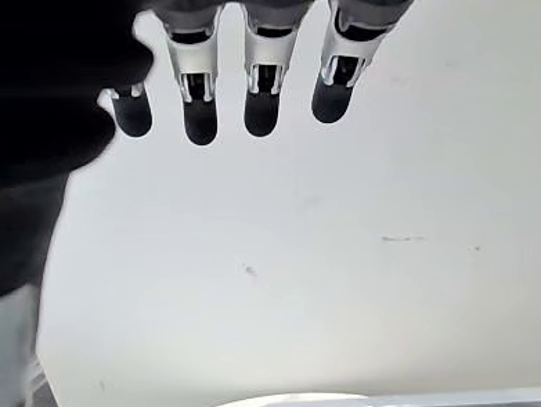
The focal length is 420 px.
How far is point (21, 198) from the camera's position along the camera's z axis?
0.179ft

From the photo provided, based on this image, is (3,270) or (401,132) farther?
(401,132)

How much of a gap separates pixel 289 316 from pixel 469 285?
197mm

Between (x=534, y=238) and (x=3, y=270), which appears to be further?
(x=534, y=238)

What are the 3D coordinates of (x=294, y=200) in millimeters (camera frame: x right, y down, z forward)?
(25, -4, 493)

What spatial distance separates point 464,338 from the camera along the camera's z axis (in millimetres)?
497

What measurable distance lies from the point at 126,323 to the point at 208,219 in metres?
0.22

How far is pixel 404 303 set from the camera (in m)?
0.50

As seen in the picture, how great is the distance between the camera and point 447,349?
1.653 ft

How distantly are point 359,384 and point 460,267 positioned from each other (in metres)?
0.18

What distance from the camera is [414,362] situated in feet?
1.69

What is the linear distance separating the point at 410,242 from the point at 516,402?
19.0 centimetres

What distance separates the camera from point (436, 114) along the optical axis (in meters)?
0.43

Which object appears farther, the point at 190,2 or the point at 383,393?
the point at 383,393

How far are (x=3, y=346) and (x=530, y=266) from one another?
49.7 cm

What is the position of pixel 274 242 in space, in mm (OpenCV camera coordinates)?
(3, 47, 515)

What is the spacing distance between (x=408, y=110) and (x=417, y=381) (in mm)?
305

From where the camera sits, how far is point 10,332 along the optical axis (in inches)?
2.59

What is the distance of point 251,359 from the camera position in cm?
56.2

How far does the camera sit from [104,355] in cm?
61.2

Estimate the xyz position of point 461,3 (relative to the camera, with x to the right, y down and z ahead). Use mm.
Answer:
(163, -175, 399)
